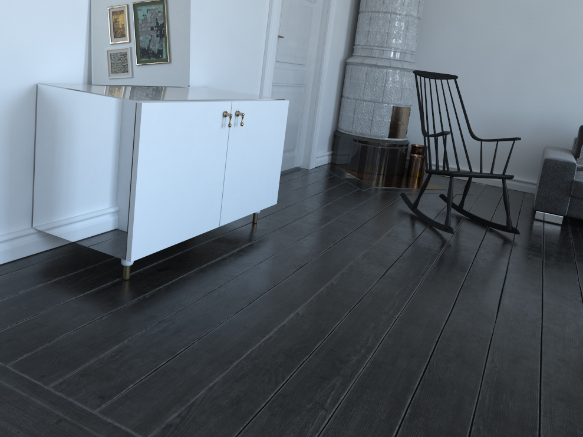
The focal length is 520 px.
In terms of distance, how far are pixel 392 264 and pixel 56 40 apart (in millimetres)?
1884

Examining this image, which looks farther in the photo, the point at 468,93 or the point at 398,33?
the point at 468,93

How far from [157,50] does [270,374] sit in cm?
174

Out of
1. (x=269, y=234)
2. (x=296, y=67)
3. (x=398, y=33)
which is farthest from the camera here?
(x=398, y=33)

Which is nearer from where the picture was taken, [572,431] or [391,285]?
[572,431]

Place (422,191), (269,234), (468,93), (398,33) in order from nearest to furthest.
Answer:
(269,234), (422,191), (398,33), (468,93)

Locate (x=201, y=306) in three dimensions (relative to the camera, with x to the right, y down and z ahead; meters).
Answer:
(-0.34, 0.33, 2.01)

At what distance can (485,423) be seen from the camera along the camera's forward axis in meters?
1.56

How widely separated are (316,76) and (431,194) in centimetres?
145

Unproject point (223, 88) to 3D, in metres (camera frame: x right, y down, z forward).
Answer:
(-0.44, -0.83, 3.26)

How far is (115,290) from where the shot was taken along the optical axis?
2.04 meters

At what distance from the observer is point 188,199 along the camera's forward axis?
7.38ft

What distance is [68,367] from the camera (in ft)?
5.12

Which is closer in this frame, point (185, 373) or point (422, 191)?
point (185, 373)

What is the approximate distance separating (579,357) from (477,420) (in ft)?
2.26

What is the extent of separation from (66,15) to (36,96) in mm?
367

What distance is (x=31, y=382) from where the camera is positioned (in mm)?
1471

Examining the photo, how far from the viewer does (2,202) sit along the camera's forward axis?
6.81ft

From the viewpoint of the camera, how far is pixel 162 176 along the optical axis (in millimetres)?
2048

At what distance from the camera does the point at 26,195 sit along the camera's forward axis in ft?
7.11

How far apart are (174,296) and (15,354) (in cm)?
60

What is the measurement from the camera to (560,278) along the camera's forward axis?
2784 mm

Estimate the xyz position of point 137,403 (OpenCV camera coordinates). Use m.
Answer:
(-0.41, 0.49, 1.45)
